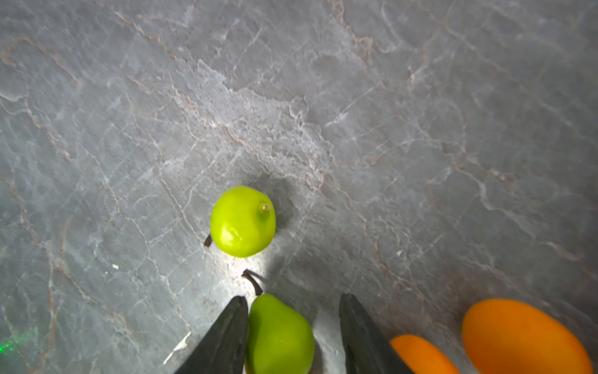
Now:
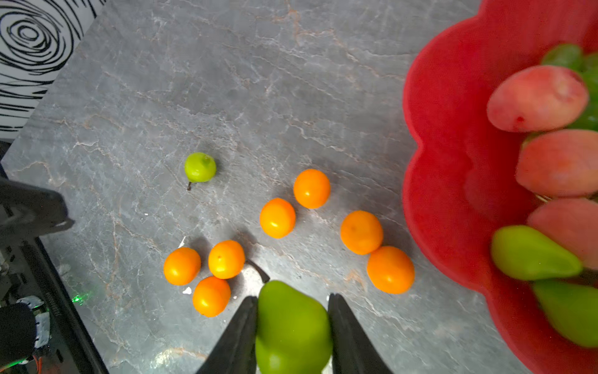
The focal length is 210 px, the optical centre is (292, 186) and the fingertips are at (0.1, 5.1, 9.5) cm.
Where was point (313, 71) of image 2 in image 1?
[538, 57]
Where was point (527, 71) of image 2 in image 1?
out of view
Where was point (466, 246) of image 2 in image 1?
out of view
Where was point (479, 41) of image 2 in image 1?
out of view
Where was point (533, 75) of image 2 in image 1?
out of view
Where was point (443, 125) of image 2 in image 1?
out of view
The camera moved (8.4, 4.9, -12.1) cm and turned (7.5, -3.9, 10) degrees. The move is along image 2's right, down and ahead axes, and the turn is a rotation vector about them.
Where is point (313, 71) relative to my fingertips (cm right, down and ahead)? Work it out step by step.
Same point in image 1: (538, 57)
Lens distortion: small
Corrected for the turn = (538, 57) rotated by (-7.5, 3.9, -10) degrees = (527, 43)
Shift in x = 527 - 313 = 214 px
Pixels from centre = 527 - 292 = 235 px
Depth = (focal length * move right - pixels from centre * move ahead) / shift = (210 * 8.4 - 235 * (-12.1)) / 214 = (1764 - (-2843.5)) / 214 = 4607.5 / 214 = 21.5 cm
Right of the camera ~ 2.2 cm
Down from the camera ~ -11.0 cm
From the fingertips = (right, down, depth) - fingertips = (2.2, -11.0, 21.5) - (0.1, 5.1, 9.5) = (2.1, -16.1, 12.0) cm
Between the fingers? no
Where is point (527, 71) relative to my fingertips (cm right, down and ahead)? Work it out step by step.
Same point in image 1: out of view, so can't triangulate
Depth by eye ~ 13.9 cm
Right of the camera ~ 15.6 cm
Down from the camera ~ -7.1 cm
From the fingertips = (right, down, depth) - fingertips = (15.6, -7.1, 13.9) - (0.1, 5.1, 9.5) = (15.5, -12.2, 4.4) cm
Between the fingers? no
